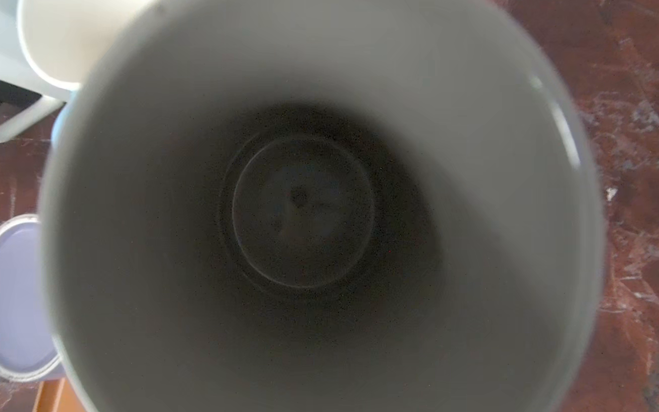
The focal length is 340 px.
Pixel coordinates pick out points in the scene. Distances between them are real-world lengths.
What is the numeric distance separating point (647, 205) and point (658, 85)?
60 millimetres

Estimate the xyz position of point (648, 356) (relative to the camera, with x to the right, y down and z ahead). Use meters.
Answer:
(0.158, 0.071, 0.190)

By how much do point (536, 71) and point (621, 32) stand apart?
0.211m

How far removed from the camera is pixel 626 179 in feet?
0.648

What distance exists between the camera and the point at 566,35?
0.682ft

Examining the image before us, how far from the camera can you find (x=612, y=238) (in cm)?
19.6

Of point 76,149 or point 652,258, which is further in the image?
point 652,258

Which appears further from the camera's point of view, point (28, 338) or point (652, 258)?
point (652, 258)

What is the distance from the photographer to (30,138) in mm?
266

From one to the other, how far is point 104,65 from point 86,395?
44mm

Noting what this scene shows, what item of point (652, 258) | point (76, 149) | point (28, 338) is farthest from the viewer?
point (652, 258)

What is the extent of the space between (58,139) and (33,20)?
165 millimetres

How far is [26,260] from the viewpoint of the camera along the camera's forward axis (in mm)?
152

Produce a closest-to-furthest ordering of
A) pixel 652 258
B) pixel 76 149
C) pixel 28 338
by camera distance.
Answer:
1. pixel 76 149
2. pixel 28 338
3. pixel 652 258

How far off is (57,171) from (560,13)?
256mm

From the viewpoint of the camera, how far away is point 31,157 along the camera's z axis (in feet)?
0.867

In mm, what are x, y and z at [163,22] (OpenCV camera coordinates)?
(-24, -24, 45)

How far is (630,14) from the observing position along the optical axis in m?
0.204

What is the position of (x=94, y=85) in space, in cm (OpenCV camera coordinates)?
(-3.3, -1.6, 4.4)

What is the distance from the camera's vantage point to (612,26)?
20.5cm

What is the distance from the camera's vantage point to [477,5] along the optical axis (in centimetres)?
5.1

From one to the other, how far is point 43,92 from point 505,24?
0.269 meters
